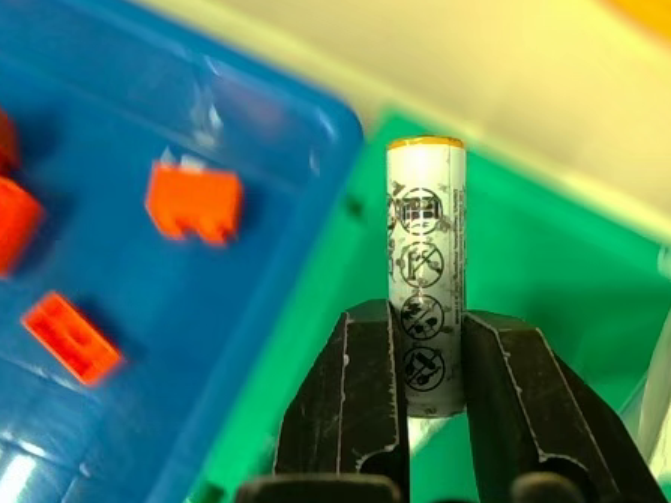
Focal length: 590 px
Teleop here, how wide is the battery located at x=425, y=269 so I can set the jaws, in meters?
0.013 m.
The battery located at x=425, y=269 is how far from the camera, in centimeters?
10.1 cm.
